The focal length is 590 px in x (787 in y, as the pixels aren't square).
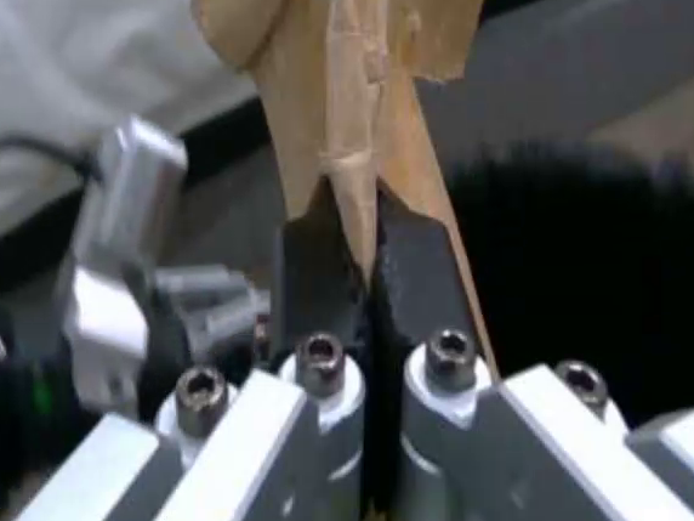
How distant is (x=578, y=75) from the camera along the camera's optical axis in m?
0.910

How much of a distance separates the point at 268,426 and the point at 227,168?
0.705 metres

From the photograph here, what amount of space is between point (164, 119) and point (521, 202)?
1.353 ft

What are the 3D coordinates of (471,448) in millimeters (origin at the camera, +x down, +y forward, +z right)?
(21, 90, 18)

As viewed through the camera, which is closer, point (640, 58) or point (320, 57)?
point (320, 57)

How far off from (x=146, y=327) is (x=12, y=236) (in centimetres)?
42.6

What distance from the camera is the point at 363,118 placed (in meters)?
0.119

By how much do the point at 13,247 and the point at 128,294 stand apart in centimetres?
42.8

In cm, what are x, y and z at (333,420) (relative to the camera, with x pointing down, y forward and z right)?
(1.8, 9.2, -0.2)

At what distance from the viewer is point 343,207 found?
119 mm

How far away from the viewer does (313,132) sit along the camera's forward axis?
0.457 feet

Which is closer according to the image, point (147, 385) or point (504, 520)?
point (504, 520)

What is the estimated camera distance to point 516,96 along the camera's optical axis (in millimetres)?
886

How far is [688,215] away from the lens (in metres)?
0.232

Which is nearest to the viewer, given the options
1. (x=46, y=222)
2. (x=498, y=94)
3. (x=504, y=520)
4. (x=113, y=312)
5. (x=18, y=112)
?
(x=504, y=520)

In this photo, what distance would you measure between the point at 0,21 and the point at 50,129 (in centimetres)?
8.2

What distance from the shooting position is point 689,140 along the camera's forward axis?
94.8cm

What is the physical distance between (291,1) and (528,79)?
0.802 m

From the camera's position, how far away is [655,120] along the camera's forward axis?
98.6 cm

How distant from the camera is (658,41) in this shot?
95.2 centimetres

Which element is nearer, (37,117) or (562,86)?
(37,117)

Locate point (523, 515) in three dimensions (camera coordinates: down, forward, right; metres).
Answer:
(0.025, 0.082, 0.023)

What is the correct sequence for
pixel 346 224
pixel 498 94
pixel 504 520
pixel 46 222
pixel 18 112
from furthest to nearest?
pixel 498 94
pixel 46 222
pixel 18 112
pixel 346 224
pixel 504 520
